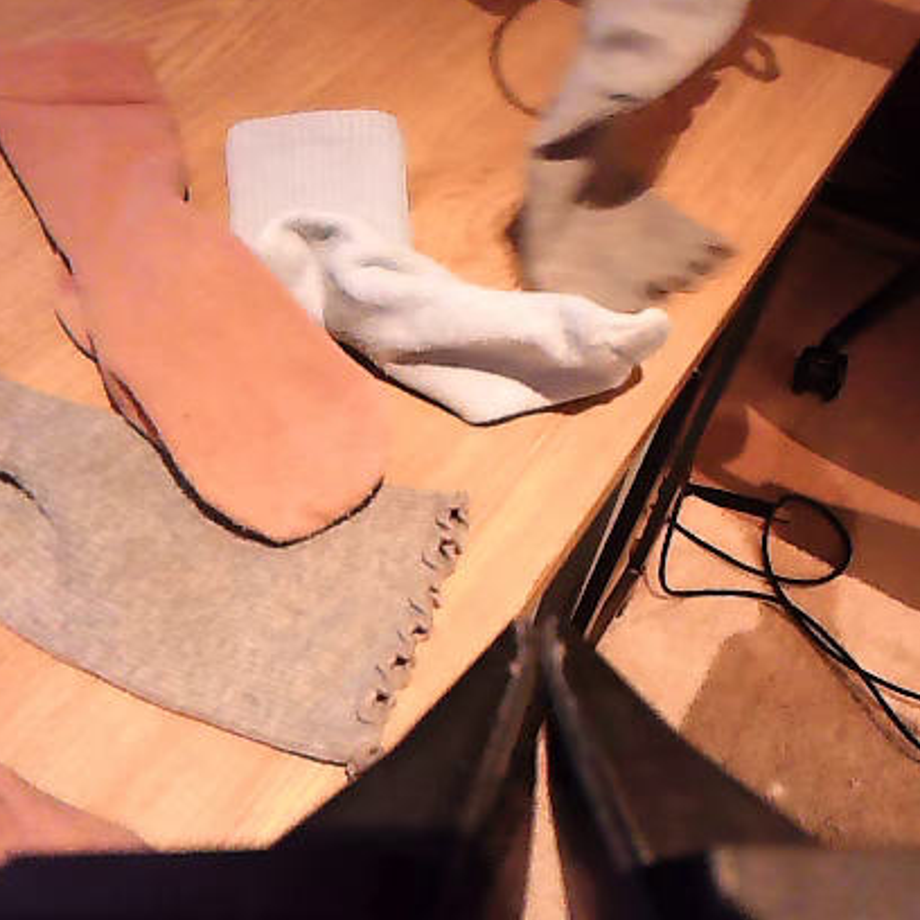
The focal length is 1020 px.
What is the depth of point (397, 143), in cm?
42.0
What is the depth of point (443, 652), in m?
0.286
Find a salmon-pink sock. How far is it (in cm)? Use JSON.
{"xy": [197, 328], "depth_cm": 31.7}
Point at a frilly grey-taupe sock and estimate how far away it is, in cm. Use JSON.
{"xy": [107, 531], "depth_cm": 28.9}
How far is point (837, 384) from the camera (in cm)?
146.4
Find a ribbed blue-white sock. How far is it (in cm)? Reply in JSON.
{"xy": [422, 307], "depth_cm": 32.9}
